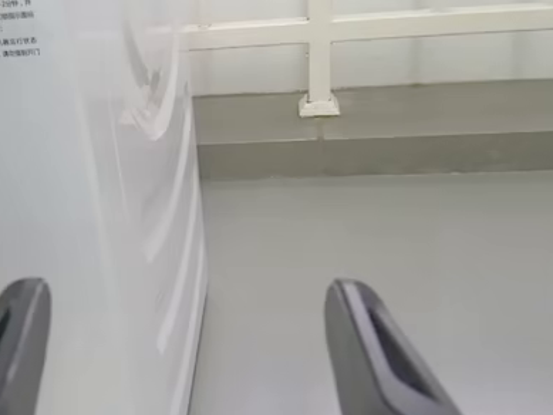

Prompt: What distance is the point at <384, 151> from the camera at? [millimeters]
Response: 1201 mm or so.

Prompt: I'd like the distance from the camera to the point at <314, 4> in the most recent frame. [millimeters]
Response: 1122 mm.

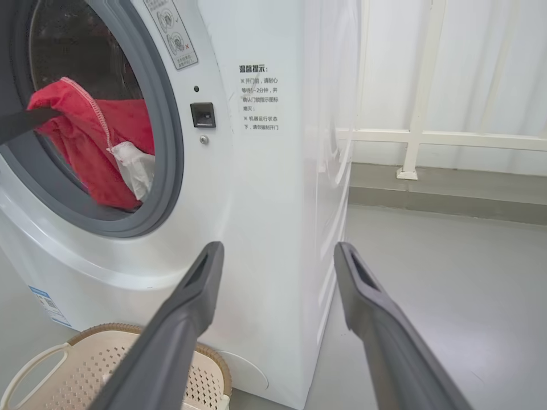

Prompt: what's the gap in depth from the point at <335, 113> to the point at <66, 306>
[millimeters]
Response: 188 mm, approximately.

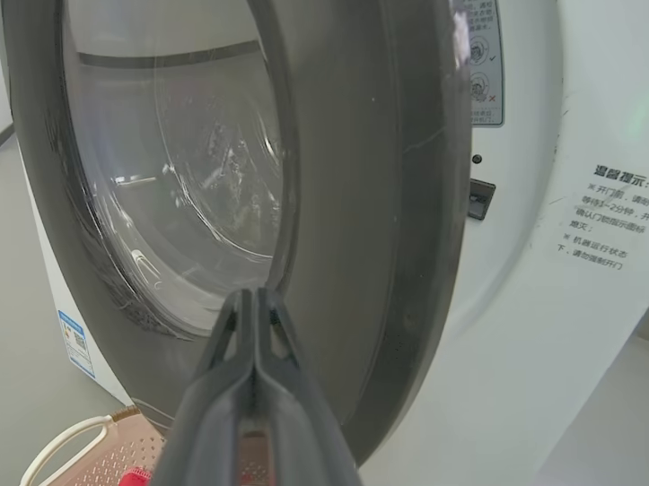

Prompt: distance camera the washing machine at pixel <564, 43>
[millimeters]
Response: About 200 mm.

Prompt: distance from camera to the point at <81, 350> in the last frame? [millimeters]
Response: 591 mm from the camera.

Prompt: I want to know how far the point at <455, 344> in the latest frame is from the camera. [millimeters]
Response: Around 292 mm.

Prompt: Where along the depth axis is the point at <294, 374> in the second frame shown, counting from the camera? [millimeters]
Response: Approximately 353 mm.

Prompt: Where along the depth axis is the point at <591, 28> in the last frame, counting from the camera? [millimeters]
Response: Somewhere near 191 mm.

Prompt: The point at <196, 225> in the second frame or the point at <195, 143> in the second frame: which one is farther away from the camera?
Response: Probably the point at <196, 225> in the second frame.

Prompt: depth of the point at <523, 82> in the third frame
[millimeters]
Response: It's 220 mm away.

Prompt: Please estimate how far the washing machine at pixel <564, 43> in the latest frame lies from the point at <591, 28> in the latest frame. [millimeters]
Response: That's roughly 11 mm.

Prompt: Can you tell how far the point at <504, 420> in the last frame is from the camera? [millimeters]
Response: Around 278 mm.

